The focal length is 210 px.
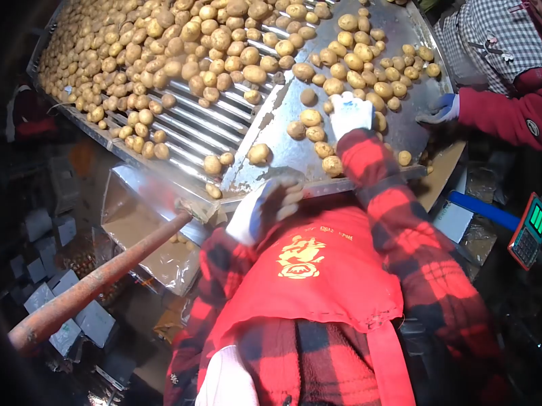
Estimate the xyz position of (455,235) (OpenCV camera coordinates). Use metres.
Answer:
(0.870, 0.162, 0.692)

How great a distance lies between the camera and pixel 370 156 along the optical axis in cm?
31.1

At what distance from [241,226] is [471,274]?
1.232 metres

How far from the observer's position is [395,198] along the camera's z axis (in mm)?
275

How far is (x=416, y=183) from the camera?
65.9 cm

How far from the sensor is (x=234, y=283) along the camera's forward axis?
1.123 feet

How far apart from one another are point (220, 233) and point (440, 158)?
0.791 meters

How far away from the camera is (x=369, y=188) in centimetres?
31.8

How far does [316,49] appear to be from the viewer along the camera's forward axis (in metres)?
0.404

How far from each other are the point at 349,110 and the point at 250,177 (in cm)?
28.2

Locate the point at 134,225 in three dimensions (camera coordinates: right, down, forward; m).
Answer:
(-0.657, 0.110, 0.836)

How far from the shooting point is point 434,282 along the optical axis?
6.49 inches

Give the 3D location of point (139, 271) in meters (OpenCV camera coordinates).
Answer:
(-0.629, 0.318, 0.805)

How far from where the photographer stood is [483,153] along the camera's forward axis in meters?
0.719

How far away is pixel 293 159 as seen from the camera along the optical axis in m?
0.494

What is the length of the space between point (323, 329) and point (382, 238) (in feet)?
0.642
